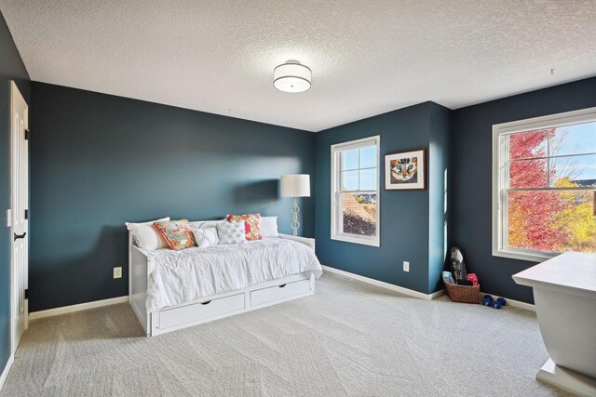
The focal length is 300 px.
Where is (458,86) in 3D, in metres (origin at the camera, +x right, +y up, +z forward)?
(1.67, 1.16, 3.07)

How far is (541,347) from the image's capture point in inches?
94.1

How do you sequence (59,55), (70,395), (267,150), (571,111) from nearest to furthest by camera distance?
(70,395) < (59,55) < (571,111) < (267,150)

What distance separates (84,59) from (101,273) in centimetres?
221

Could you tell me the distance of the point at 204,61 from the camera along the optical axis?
2.54 metres

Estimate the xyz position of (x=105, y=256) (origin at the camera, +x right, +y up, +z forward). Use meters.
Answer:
(-2.17, -0.65, 3.34)

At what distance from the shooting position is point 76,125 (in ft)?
10.5

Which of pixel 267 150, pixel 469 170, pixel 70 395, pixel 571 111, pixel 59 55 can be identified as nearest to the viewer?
pixel 70 395

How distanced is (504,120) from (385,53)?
200 cm

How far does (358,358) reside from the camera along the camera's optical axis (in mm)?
2244

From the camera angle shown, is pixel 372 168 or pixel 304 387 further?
pixel 372 168

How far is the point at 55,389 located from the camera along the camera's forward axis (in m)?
1.87

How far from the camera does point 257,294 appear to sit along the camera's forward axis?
3258mm

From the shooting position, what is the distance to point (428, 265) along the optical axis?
355 centimetres

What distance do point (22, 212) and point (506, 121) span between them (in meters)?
4.96

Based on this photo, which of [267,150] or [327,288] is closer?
[327,288]

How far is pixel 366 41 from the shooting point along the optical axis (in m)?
2.18

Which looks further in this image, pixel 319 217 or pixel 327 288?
pixel 319 217

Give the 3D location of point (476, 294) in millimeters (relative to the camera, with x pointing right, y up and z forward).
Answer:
(2040, -1097, 3381)

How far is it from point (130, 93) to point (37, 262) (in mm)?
2011

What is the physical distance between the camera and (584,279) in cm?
187

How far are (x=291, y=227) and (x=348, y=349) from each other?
8.88 ft

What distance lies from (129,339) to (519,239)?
4.12 m
